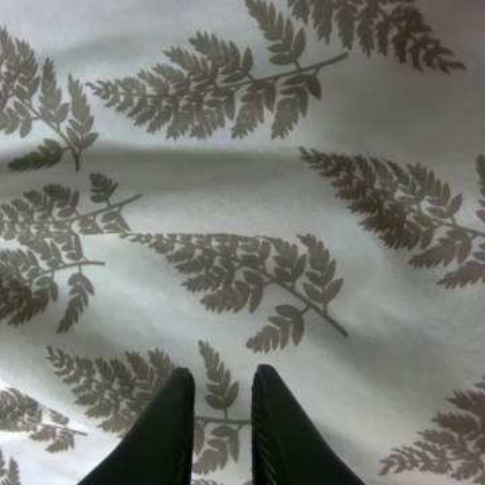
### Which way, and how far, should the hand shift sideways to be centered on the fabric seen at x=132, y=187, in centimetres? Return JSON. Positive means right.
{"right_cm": -3.5}

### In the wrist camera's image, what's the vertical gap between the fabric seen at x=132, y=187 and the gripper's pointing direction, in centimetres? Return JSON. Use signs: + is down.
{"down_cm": -1.9}

